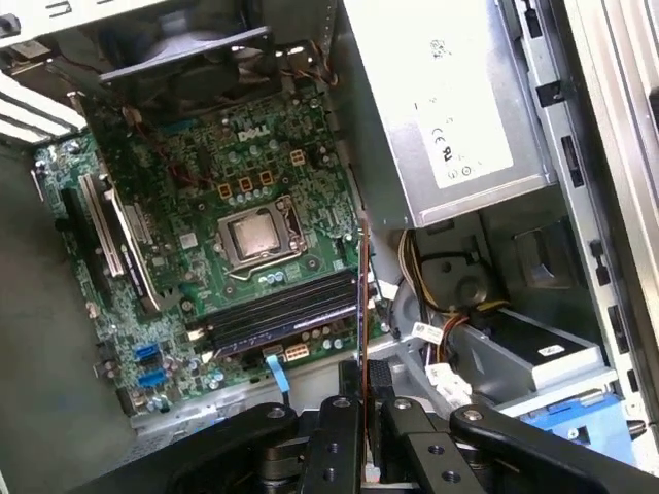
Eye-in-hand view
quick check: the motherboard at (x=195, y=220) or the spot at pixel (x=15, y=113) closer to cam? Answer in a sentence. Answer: The motherboard at (x=195, y=220) and the spot at pixel (x=15, y=113) differ in depth, and the closer of them is the spot at pixel (x=15, y=113).
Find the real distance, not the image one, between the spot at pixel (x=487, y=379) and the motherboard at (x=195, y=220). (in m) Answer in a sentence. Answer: The direct distance between the spot at pixel (x=487, y=379) and the motherboard at (x=195, y=220) works out to 0.265m.
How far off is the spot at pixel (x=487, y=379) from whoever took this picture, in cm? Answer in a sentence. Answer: The range from the camera to the spot at pixel (x=487, y=379) is 29.5cm.
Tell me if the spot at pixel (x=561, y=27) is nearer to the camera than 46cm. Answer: yes
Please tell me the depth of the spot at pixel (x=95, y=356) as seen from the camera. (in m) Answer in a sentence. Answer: In camera coordinates, the spot at pixel (x=95, y=356) has a depth of 0.338m.
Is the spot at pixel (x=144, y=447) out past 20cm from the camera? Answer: yes
